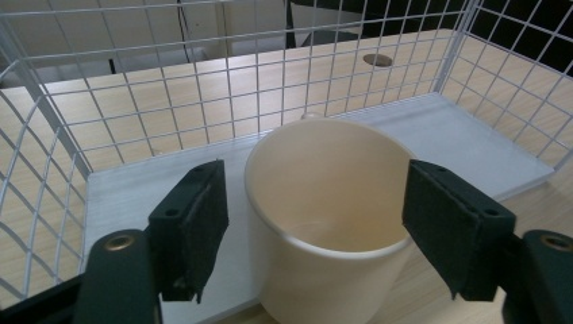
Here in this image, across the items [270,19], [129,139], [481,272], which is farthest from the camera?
[270,19]

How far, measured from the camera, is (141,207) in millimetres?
222

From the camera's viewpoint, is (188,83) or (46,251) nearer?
(46,251)

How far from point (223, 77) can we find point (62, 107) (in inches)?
7.62

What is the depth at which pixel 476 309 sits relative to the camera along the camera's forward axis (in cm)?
19.1

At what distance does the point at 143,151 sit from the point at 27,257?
159 millimetres

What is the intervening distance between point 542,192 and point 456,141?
8.7cm

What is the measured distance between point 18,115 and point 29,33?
1.82 metres

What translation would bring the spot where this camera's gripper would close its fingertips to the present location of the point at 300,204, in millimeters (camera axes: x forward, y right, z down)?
(83, 0, 21)

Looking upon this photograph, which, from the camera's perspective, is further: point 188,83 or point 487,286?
point 188,83

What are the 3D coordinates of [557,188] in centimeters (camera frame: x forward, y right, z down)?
(27.8, 25.9, 2.5)

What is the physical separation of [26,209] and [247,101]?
9.18 inches

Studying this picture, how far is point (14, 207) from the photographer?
234 millimetres

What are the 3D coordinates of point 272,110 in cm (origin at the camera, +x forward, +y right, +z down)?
(34.3, -1.7, -6.1)

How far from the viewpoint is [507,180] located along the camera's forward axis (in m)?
0.26

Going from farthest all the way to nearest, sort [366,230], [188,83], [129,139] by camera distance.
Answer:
[188,83], [129,139], [366,230]

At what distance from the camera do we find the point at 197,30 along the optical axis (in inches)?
65.42

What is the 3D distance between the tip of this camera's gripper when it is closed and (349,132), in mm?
65

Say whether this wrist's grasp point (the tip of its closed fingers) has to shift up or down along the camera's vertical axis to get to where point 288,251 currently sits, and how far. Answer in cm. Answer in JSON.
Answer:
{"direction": "down", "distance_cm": 2.9}

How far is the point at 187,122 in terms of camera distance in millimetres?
327

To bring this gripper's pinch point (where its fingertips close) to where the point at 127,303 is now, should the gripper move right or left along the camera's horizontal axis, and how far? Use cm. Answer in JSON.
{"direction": "left", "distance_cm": 3.6}

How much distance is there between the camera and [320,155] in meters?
0.18

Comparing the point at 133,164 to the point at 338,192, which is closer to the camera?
the point at 338,192

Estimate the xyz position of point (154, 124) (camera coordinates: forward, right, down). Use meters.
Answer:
(0.320, -0.145, -0.041)

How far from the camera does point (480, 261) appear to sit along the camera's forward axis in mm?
68

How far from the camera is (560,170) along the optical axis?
0.30 m

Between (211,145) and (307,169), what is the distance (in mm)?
129
